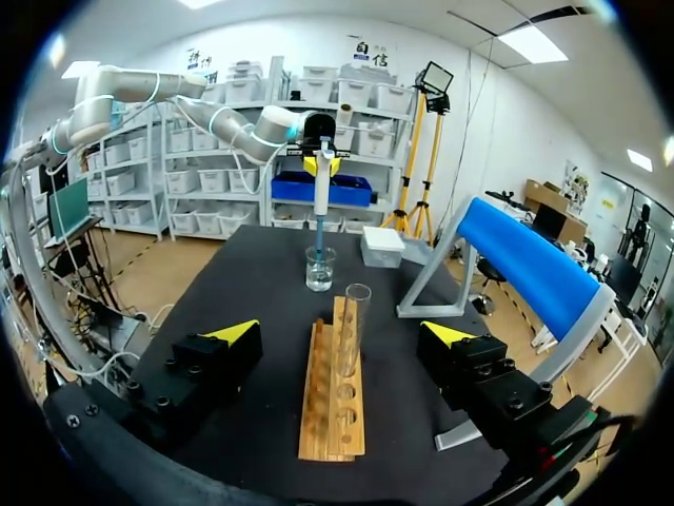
Taking depth into account, what's the distance between point column 239, row 213 and point column 241, row 102?
Options: 1.8m | 1.1m | 3.1m | 5.2m
-> 1.1m
what depth is point column 160, row 159 at
Options: 1.1m | 0.7m | 1.8m
-> 1.8m
What's the camera depth reading for point column 239, row 213?
Options: 3.5m | 2.0m
-> 2.0m
What's the camera's distance to point column 402, row 198?
Options: 0.9m | 0.4m | 1.8m
-> 1.8m
